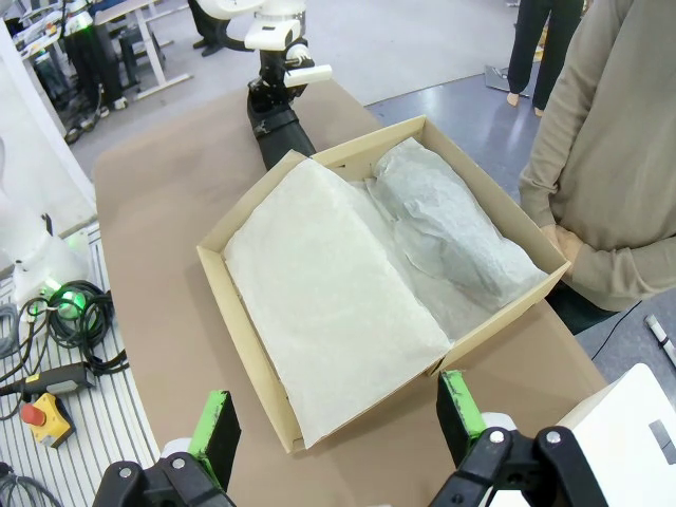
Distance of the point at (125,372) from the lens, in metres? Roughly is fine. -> 0.59 m
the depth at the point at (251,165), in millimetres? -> 706 mm
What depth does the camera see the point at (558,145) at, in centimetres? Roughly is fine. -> 50 cm
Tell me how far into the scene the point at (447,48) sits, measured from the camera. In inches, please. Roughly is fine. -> 89 in
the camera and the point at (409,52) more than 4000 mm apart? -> no
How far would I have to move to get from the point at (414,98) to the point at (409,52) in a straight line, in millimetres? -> 519 mm
